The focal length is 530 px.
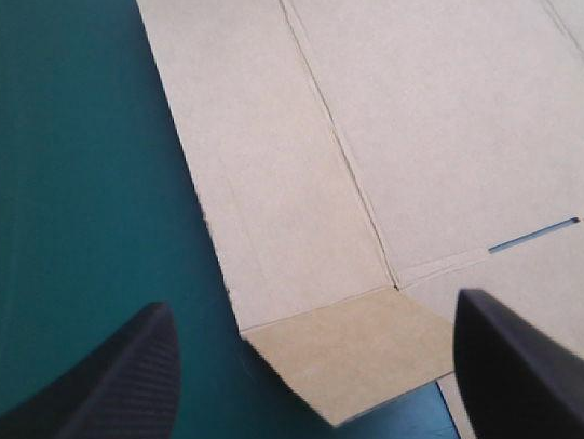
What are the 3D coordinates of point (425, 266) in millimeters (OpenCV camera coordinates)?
(79, 28, 316)

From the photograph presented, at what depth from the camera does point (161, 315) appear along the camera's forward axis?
0.110m

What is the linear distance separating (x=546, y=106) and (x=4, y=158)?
0.352 metres

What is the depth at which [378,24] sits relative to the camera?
1.215ft

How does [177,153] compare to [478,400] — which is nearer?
[478,400]

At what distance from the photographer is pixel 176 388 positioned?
0.394ft

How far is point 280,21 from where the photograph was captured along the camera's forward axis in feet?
1.231

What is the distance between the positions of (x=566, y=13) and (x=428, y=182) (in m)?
0.162

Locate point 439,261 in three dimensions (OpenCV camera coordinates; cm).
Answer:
(8.8, 2.5, 31.6)

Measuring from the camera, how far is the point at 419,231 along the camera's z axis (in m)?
0.323

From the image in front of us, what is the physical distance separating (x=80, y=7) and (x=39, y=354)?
241mm

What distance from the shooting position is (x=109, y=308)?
319 millimetres

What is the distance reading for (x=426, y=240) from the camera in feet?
1.052

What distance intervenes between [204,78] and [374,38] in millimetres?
121

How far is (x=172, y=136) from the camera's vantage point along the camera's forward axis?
1.153 ft

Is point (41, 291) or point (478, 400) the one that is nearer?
point (478, 400)

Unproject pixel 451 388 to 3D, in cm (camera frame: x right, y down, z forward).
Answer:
(8.7, 9.2, 29.6)

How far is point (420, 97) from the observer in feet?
1.148

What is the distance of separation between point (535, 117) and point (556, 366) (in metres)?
0.296

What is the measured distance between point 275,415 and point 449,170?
17.8cm

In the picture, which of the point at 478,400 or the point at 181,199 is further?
the point at 181,199
